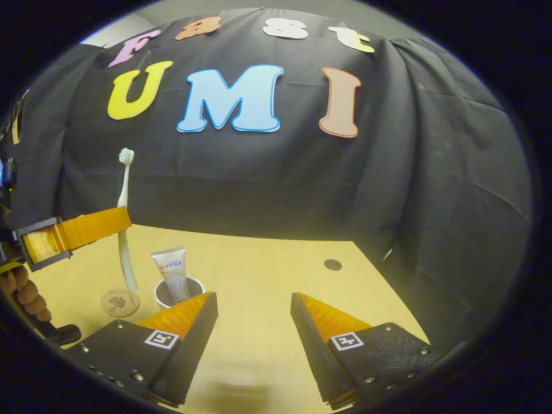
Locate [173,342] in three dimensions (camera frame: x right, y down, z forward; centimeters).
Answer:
(-4.5, 7.1, 5.2)

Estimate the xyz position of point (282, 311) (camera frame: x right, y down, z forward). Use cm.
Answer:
(1.7, 24.1, 32.5)

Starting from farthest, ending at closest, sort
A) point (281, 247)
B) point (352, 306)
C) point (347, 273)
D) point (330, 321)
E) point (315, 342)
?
point (281, 247)
point (347, 273)
point (352, 306)
point (330, 321)
point (315, 342)

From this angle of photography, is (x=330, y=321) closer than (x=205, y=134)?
Yes

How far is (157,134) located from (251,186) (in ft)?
1.47

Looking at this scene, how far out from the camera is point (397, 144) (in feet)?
1.98

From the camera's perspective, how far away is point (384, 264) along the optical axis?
0.73 meters

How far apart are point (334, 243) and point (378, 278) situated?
0.740 ft

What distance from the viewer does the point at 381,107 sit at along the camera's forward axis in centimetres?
56.4

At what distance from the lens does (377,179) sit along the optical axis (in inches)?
25.44

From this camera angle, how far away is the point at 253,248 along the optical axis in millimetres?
546

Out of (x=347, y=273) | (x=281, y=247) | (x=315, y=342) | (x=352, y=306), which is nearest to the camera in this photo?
(x=315, y=342)

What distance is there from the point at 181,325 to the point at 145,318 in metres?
0.29

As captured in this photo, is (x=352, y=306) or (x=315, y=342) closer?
(x=315, y=342)

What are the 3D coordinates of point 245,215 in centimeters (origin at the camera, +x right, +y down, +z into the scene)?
(-11.0, 3.7, 67.6)

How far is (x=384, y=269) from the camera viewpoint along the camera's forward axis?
71.6 cm

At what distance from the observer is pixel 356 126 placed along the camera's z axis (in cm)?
58.5

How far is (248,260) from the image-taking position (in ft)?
1.60

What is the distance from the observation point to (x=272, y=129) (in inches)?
22.97

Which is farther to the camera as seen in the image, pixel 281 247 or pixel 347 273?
pixel 281 247

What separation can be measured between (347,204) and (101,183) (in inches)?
43.59

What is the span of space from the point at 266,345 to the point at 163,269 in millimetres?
228

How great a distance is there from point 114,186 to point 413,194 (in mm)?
1288
